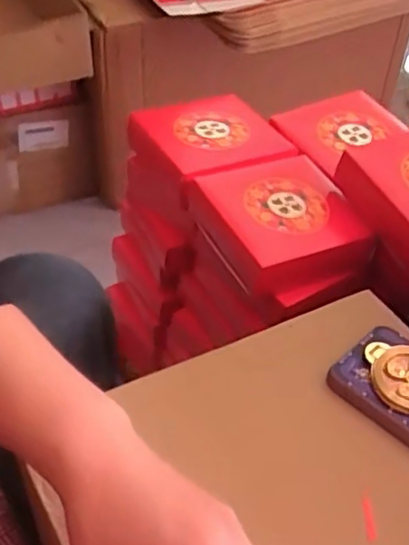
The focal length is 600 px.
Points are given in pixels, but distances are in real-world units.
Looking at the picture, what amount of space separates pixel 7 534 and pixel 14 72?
81.7cm

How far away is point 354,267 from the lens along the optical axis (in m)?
0.569

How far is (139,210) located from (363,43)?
2.226 ft

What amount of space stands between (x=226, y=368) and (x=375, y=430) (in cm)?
11.0

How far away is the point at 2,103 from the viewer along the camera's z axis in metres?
1.055

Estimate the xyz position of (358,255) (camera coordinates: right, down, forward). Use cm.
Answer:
(14.2, -1.4, 56.1)

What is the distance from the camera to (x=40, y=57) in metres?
0.990

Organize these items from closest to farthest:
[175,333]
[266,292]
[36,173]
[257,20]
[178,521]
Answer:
1. [178,521]
2. [266,292]
3. [175,333]
4. [257,20]
5. [36,173]

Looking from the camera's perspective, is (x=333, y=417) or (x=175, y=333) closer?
(x=333, y=417)

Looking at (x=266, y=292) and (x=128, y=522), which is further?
(x=266, y=292)

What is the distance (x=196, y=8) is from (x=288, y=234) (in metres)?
0.609

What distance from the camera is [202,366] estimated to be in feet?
1.389

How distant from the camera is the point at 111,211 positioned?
1225mm

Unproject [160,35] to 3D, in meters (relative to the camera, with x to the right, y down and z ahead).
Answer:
(-0.074, -0.395, 1.090)

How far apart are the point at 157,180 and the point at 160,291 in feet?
0.438

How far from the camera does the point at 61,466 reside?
26.7 cm

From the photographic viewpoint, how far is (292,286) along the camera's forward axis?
0.541 meters

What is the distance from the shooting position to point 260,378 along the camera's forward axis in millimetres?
412

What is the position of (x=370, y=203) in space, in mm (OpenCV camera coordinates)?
(153, -61, 567)

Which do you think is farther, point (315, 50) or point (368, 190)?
point (315, 50)

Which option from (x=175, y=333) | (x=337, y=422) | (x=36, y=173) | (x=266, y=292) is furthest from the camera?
(x=36, y=173)

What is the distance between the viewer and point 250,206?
56.7cm

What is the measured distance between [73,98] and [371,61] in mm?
583
